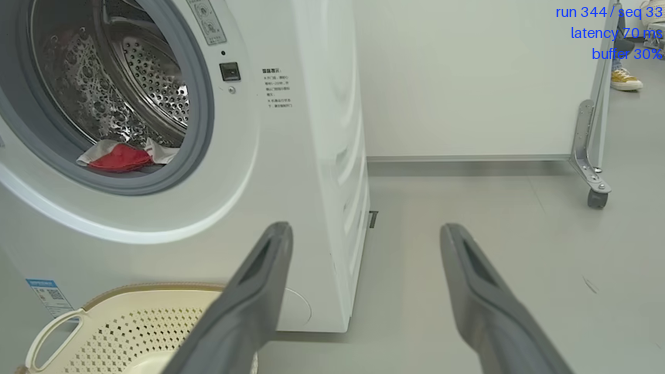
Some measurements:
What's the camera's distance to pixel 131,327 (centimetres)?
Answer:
65.4 centimeters
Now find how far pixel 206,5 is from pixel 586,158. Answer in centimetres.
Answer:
106.4 centimeters
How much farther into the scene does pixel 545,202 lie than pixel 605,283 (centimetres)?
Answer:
28.9 centimeters
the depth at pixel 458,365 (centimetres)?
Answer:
59.1 centimeters
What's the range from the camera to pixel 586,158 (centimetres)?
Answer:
105.7 centimeters
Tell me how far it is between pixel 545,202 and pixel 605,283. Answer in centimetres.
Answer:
32.7 centimeters
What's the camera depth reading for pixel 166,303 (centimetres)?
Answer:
64.4 centimeters
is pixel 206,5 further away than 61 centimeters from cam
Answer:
no
